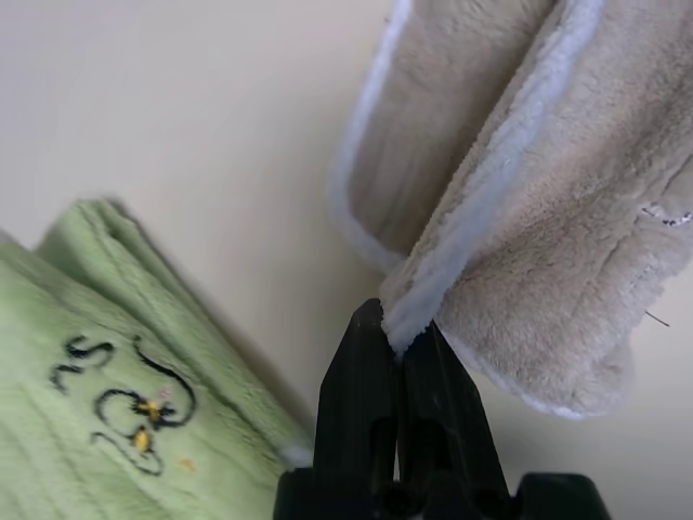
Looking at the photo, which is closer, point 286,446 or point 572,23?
point 572,23

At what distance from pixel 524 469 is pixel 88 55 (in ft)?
0.873

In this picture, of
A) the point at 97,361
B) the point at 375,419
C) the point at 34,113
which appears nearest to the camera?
the point at 375,419

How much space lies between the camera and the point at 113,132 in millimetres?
203

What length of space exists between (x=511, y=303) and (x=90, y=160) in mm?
203

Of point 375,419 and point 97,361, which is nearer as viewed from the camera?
point 375,419

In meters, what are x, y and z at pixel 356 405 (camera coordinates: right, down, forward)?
(0.002, 0.025, 0.077)

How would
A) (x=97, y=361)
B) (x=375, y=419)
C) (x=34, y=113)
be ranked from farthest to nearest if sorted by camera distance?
1. (x=34, y=113)
2. (x=97, y=361)
3. (x=375, y=419)

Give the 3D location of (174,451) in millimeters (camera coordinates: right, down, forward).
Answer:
(-60, 64, 147)

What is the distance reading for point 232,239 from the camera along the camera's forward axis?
0.185m

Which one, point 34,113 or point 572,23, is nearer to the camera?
point 572,23

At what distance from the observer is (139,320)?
164mm

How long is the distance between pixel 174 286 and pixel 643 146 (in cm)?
17.8

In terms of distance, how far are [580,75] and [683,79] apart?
0.084ft

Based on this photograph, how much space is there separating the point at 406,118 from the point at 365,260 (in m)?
0.055

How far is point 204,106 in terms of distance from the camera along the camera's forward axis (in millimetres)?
188

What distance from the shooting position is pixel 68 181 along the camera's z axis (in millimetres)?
212

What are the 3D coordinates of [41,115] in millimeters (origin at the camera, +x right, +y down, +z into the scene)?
(-157, -78, 216)

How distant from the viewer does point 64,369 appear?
0.144 metres

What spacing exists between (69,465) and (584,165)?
0.200 m

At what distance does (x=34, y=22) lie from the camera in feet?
0.710

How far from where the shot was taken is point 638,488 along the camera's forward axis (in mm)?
141

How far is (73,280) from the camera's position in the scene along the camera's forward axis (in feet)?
0.525
